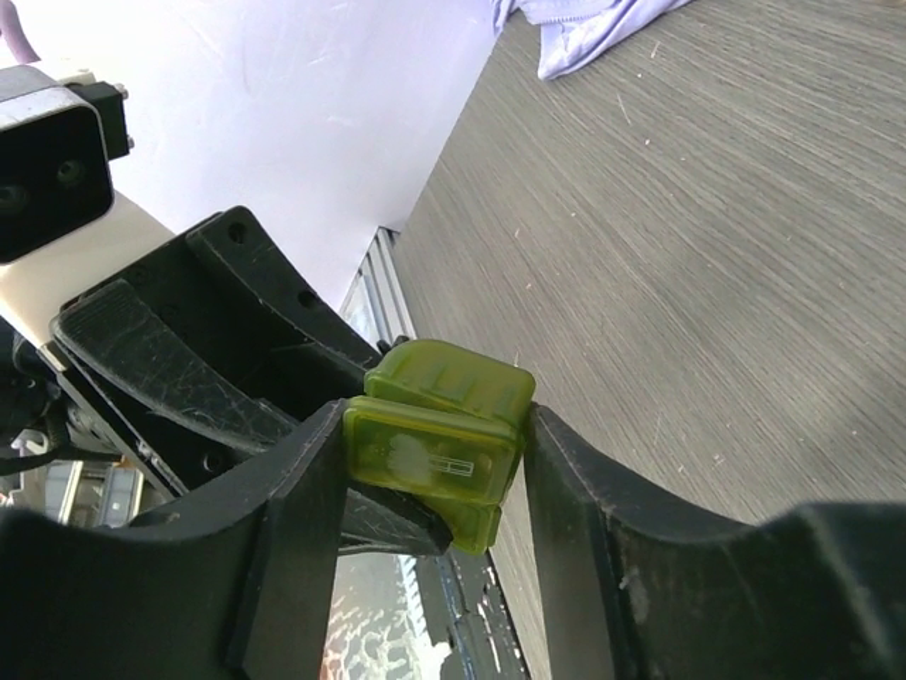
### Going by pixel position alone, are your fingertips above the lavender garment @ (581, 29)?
no

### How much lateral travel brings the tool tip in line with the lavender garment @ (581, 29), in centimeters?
10.5 centimeters right

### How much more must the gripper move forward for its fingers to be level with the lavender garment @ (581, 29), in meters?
0.372 meters

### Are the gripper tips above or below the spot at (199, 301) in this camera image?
below

